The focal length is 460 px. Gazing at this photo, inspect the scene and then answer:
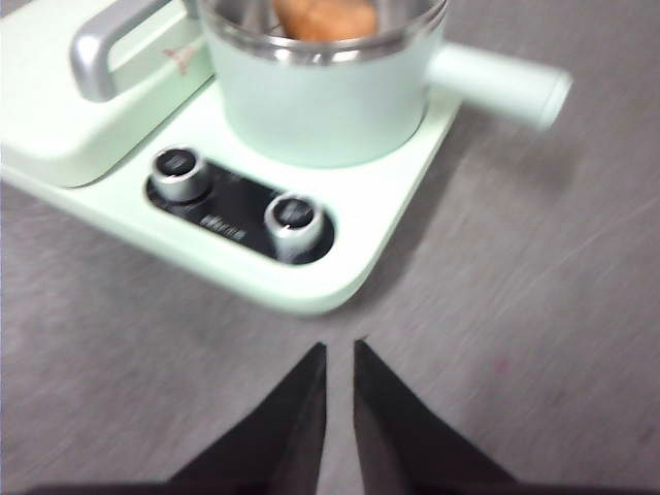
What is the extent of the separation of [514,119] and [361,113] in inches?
3.66

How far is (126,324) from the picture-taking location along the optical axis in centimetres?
31.6

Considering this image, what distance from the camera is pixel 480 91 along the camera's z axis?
285 millimetres

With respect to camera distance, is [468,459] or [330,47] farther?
[330,47]

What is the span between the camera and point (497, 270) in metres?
0.343

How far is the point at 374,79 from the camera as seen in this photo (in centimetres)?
27.0

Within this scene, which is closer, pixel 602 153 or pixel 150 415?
pixel 150 415

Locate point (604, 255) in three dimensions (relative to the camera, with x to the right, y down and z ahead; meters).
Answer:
(0.200, 0.007, 0.351)

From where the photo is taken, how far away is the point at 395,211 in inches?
11.92

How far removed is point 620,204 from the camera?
380mm

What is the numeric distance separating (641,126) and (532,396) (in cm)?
29.8

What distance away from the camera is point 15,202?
14.78 inches

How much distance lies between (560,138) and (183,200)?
333mm

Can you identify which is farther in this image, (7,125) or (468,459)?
(7,125)

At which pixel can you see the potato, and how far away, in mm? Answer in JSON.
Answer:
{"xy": [325, 18], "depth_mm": 286}

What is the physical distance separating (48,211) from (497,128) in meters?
0.390

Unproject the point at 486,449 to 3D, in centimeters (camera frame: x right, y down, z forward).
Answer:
(8.6, 11.9, 27.3)

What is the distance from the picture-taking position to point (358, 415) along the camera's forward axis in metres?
0.112
